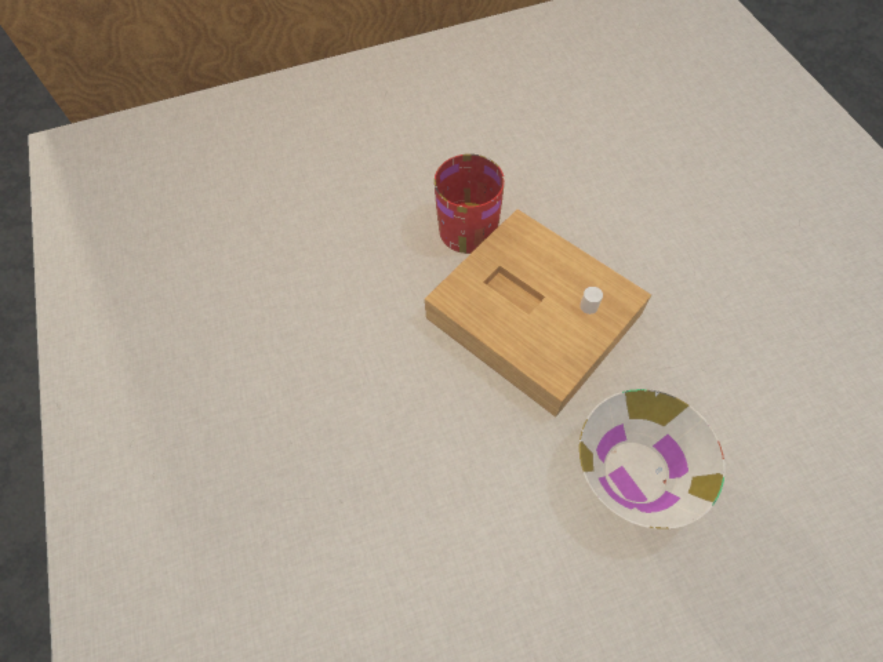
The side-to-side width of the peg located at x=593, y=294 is 17 millimetres.
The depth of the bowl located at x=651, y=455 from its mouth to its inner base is 48 millimetres.
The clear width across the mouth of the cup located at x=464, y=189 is 65 millimetres.
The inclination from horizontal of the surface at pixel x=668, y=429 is 57°.
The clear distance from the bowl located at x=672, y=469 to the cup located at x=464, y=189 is 209 millimetres.
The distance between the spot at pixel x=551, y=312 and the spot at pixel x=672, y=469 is 171 millimetres.
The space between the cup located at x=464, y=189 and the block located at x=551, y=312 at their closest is 6 millimetres.
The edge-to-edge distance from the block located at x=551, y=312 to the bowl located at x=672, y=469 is 29 millimetres.
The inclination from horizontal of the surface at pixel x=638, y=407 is 59°.
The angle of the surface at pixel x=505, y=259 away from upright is 88°.
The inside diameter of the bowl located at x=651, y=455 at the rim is 111 millimetres.
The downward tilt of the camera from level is 62°.
